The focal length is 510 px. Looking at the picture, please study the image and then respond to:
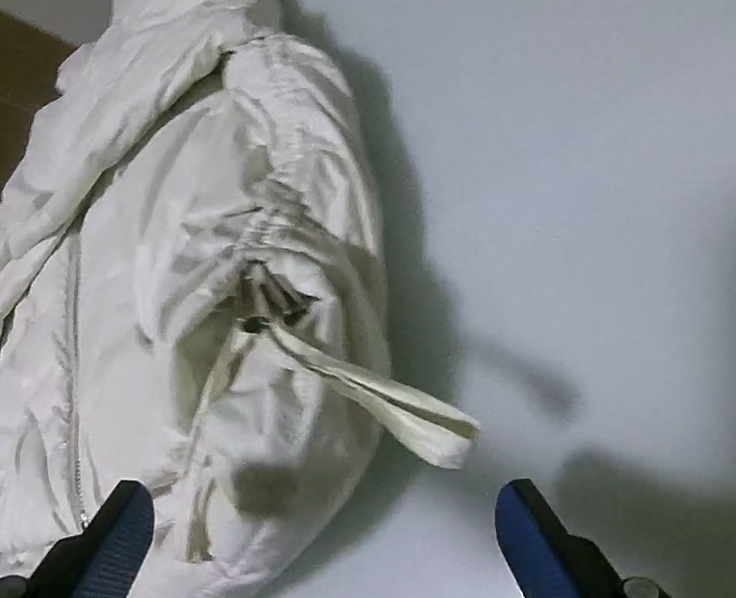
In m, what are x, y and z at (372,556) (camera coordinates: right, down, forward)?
(0.003, 0.091, 0.165)

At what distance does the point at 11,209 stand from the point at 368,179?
415 mm

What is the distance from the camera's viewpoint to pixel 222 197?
19.1 centimetres

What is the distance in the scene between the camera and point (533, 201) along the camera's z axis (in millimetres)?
171

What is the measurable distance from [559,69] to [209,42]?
184mm

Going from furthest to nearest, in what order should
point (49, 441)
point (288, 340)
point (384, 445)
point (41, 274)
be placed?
point (41, 274) > point (49, 441) > point (384, 445) > point (288, 340)

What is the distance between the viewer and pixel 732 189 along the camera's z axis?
127mm

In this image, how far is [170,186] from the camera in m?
0.224

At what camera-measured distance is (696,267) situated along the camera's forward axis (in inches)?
5.13

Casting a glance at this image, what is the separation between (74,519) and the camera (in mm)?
262

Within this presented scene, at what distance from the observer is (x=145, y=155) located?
0.835ft

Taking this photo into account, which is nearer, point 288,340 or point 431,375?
point 288,340

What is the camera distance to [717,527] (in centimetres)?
10.6

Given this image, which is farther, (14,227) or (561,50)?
(14,227)

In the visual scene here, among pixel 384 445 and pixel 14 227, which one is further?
pixel 14 227

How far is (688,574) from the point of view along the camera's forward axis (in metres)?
0.106

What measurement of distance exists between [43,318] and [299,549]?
0.327 m

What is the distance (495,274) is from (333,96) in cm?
9.8

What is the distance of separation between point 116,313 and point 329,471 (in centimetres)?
17.7

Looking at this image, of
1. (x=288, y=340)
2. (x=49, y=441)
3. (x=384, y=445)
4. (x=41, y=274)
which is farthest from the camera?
(x=41, y=274)

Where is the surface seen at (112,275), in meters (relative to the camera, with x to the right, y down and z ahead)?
(-0.153, -0.017, 0.281)

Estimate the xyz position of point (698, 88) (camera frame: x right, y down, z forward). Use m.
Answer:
(0.116, -0.076, 0.139)

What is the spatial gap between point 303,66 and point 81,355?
23.0cm
